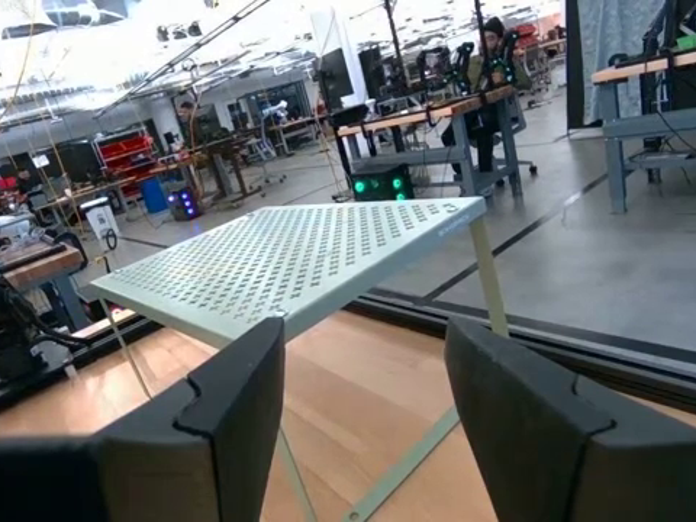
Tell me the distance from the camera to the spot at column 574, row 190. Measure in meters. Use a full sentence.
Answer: From the lens, the spot at column 574, row 190 is about 3.51 m away.
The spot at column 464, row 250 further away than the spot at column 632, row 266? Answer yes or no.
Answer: yes
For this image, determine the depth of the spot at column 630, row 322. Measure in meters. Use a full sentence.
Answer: The camera sees the spot at column 630, row 322 at a depth of 1.87 m.
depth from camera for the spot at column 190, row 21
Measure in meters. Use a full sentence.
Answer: From the viewpoint of this photo, the spot at column 190, row 21 is 4.27 m away.
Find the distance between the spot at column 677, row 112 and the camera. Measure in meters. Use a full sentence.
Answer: The camera is separated from the spot at column 677, row 112 by 2.44 m.
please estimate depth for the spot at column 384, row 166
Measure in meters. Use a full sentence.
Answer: By my estimate, the spot at column 384, row 166 is 3.50 m from the camera.
